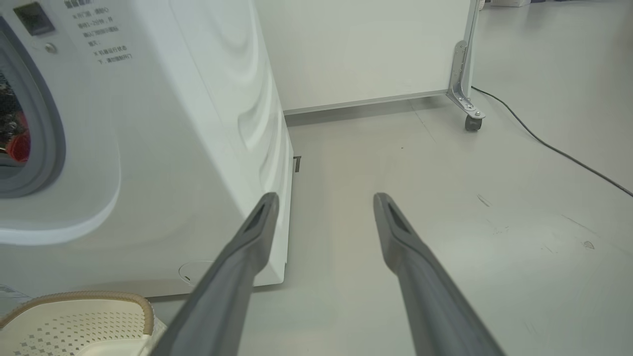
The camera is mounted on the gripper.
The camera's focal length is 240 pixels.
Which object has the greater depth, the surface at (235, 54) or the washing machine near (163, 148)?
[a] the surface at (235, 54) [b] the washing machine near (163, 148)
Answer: [a]
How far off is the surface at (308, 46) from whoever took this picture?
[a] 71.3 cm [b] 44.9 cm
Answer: [a]
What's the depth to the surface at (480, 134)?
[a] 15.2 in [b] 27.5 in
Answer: [b]
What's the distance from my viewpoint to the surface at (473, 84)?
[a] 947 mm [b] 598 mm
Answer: [a]
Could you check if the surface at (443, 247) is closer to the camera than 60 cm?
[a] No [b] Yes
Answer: [b]
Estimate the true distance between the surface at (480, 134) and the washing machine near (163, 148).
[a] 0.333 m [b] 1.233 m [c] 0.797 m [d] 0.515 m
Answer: [c]
